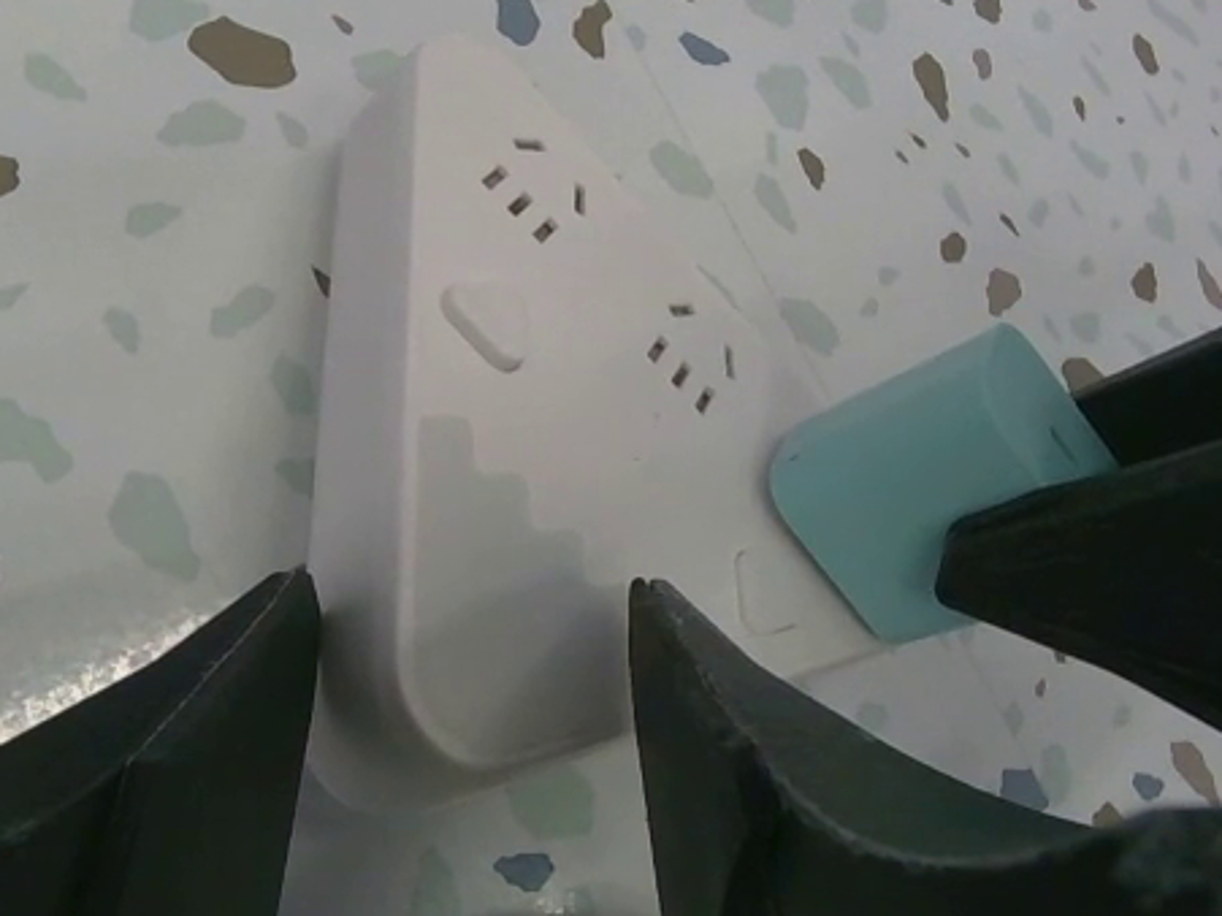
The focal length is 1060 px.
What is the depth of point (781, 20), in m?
0.301
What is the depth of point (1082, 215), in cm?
34.2
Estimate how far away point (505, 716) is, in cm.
13.9
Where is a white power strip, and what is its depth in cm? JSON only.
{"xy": [508, 445], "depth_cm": 15.9}
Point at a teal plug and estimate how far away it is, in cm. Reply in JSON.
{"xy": [914, 478], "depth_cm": 16.5}
